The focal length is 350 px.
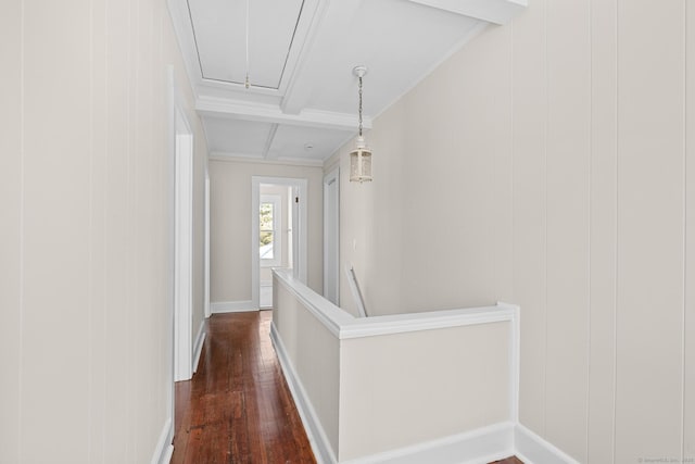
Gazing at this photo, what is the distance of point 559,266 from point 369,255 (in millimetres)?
2246

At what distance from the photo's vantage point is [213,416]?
7.14ft

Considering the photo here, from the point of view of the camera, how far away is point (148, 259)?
1.48 meters

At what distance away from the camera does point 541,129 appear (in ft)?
5.53

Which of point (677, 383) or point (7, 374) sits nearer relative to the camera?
point (7, 374)

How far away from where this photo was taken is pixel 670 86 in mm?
1212

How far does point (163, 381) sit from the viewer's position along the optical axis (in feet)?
5.82

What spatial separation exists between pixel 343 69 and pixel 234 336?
3.02 metres

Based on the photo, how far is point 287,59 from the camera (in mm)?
2459

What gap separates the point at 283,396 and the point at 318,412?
681 millimetres

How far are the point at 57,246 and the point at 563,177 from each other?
5.95 feet

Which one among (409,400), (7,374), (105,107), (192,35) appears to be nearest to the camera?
(7,374)

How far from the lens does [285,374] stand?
9.20 feet

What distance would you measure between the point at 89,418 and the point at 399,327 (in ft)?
3.71

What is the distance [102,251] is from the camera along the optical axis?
1004mm

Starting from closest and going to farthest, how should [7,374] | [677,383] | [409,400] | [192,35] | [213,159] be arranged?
1. [7,374]
2. [677,383]
3. [409,400]
4. [192,35]
5. [213,159]

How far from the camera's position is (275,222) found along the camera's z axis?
802 centimetres

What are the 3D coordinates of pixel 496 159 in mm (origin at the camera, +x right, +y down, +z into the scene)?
(826, -403, 1953)

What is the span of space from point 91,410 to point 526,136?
202 cm

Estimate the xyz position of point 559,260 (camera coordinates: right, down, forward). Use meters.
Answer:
(0.96, 0.13, 1.59)

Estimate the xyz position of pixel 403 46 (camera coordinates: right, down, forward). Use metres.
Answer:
(0.36, -1.21, 2.29)

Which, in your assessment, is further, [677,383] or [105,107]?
[677,383]

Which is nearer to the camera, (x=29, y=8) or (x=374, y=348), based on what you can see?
(x=29, y=8)
